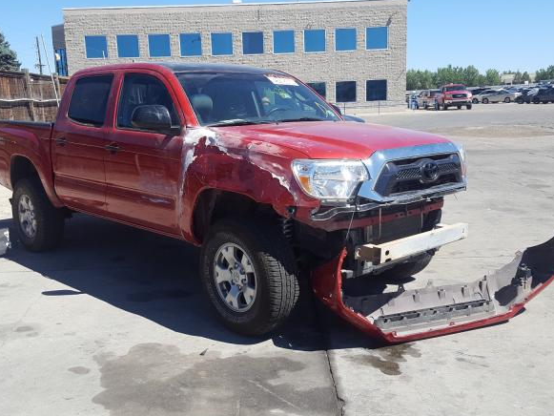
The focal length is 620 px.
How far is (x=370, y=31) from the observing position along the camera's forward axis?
50948mm

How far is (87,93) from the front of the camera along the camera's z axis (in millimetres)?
6330

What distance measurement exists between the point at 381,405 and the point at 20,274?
440 cm

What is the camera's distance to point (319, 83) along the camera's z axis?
52396 mm

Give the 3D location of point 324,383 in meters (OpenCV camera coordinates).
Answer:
(0.30, 1.11, 3.95)

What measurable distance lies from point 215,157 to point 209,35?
48.3 metres

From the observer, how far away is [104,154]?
5800 mm

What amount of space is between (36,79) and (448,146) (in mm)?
16162

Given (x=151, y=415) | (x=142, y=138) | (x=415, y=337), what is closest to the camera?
(x=151, y=415)

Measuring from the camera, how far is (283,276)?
14.2ft

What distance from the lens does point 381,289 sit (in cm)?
575

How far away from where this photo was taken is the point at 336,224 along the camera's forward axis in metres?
4.21

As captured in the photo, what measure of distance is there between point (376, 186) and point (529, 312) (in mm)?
1969

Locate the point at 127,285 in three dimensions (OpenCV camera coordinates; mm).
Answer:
(-1461, 759, 6080)

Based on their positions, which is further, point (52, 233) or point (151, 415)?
point (52, 233)

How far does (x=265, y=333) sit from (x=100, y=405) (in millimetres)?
1307

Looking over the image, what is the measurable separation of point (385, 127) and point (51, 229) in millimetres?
4087

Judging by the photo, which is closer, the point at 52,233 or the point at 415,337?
the point at 415,337

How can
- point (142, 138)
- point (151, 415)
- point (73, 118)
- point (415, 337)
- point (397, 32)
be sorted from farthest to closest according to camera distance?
point (397, 32)
point (73, 118)
point (142, 138)
point (415, 337)
point (151, 415)

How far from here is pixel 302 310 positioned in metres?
5.32

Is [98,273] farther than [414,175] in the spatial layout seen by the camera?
Yes

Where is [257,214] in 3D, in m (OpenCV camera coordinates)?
(-0.14, 0.05, 4.71)

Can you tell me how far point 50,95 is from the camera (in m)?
19.7
